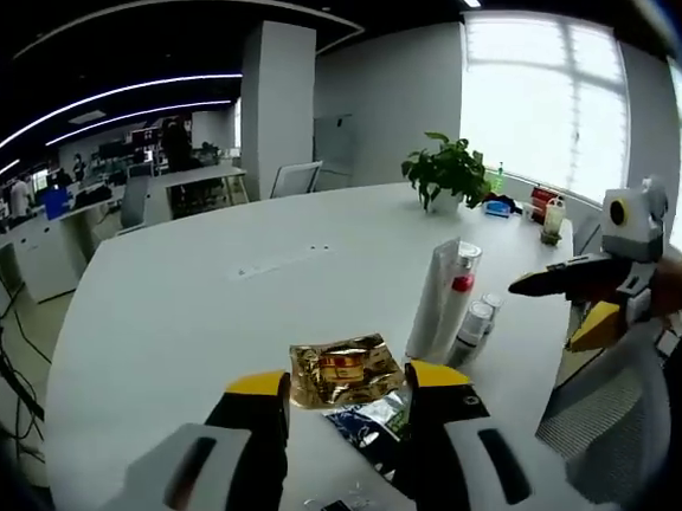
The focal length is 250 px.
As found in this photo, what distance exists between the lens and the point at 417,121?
7.885 feet

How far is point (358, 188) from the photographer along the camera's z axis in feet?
4.536

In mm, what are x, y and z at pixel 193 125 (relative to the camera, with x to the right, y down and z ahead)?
(-3184, -2785, 4167)

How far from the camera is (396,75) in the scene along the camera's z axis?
237.2 cm

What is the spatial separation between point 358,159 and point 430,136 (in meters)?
2.374

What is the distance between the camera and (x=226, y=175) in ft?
7.096

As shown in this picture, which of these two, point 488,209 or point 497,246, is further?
point 488,209

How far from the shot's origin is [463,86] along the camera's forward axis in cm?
187.1

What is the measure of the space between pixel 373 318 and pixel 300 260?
25.3 cm

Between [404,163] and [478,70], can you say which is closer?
[404,163]

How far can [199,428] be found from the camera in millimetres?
51

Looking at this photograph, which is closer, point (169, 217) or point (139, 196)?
point (139, 196)

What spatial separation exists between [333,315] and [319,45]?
4289 millimetres

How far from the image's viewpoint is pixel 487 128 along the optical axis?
1.891 m

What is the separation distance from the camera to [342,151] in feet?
10.941

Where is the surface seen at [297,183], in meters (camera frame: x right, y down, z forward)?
(-0.245, -0.406, 1.364)

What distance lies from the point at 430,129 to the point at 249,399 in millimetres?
2840

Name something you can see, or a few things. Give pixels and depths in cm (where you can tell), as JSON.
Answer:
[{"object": "white table", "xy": [181, 312], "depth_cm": 38.7}, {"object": "crinkled gold sachet", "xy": [345, 369]}, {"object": "potted plant", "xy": [444, 169], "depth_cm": 85.9}]
